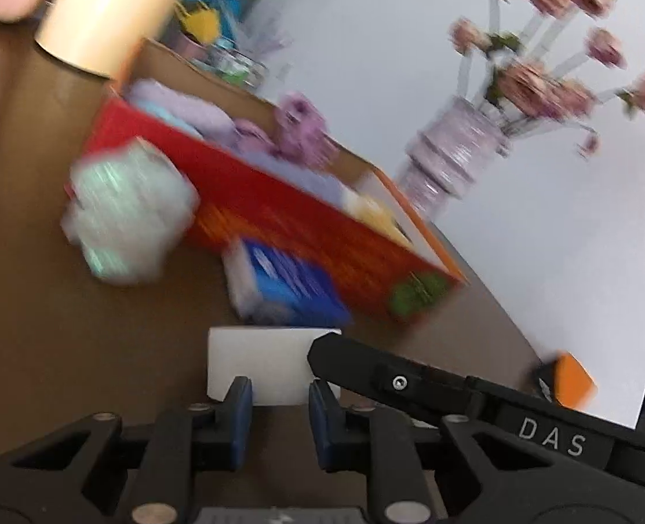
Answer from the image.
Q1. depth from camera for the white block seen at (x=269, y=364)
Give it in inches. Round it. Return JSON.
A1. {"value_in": 6}

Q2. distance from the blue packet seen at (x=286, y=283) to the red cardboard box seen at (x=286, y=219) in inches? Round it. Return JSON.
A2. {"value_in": 2}

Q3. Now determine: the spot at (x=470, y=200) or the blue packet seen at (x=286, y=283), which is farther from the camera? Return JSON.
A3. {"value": "spot at (x=470, y=200)"}

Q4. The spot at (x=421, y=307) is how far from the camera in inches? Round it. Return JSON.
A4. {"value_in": 15}

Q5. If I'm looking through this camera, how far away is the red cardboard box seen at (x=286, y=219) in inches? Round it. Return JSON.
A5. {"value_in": 11}

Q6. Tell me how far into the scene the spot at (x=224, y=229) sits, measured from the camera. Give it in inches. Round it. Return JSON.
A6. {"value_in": 11}

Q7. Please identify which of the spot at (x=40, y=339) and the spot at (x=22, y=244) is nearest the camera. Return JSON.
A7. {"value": "spot at (x=40, y=339)"}

